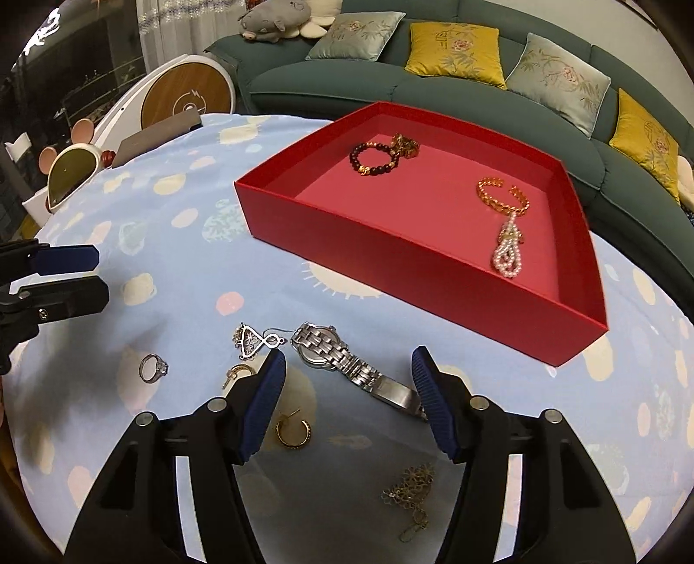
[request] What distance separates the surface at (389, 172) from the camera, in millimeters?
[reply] 252mm
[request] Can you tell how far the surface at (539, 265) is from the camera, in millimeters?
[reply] 177mm
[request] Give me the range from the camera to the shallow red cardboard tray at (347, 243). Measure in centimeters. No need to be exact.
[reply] 14cm
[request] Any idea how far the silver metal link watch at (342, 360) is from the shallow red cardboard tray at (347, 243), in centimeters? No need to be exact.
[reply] 6cm
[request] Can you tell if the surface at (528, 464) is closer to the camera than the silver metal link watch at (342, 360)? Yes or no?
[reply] yes
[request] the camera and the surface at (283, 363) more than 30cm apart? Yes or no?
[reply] no
